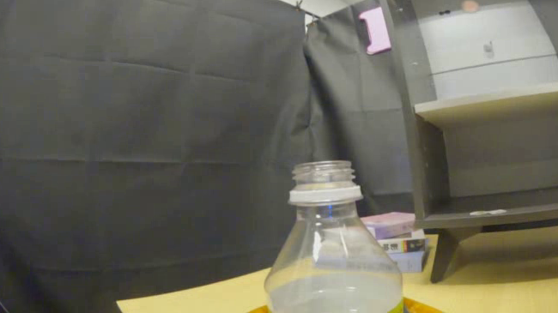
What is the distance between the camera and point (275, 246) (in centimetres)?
107.4

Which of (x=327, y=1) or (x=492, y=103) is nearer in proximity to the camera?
(x=492, y=103)

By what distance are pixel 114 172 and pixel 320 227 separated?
90.5 cm

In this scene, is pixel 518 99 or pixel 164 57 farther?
pixel 164 57

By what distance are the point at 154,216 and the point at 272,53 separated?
3.272ft

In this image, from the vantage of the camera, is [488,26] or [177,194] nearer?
[488,26]

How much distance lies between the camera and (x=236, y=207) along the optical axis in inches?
40.80

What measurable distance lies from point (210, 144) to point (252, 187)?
0.254m

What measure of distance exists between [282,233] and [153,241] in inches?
20.61

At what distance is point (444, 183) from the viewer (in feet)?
1.727

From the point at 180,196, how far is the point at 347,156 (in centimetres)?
70.3

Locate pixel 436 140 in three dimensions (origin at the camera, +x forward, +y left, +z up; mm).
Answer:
(508, -329, 40)

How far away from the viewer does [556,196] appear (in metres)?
0.289

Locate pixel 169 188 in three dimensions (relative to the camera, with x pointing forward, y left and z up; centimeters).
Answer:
(91.1, 39.0, -12.3)

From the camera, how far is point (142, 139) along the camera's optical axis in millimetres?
882

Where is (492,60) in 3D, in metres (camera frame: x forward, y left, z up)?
(0.505, -0.531, 0.290)

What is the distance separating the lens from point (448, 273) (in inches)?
15.61

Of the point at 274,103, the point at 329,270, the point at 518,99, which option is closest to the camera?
the point at 329,270

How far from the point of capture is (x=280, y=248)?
107.9 cm

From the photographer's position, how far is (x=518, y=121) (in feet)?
1.498

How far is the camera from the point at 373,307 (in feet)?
0.285

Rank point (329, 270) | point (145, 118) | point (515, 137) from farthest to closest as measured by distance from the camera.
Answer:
point (145, 118) → point (515, 137) → point (329, 270)

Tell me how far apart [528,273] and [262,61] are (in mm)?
1323
